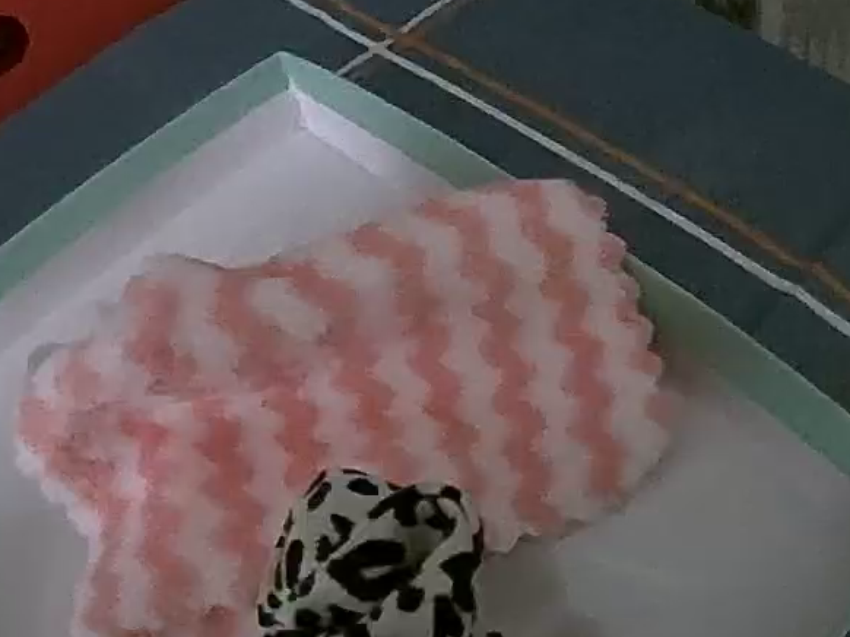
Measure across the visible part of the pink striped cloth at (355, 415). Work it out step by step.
True size ≈ 13.9 cm
Edge pixels: (66, 511), (645, 321)
Size in the image = sqrt((645 - 66)^2 + (511 - 321)^2) = 609 px
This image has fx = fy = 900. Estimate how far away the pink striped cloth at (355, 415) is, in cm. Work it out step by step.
Distance from the camera = focal length * true size / size in the image = 900 * 13.9 / 609 = 20.5 cm
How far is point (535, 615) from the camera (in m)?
0.182
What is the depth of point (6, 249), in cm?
24.9
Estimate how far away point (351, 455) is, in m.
0.190
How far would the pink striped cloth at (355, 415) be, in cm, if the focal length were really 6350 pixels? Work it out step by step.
Distance from the camera = focal length * true size / size in the image = 6350 * 13.9 / 609 = 144.9 cm
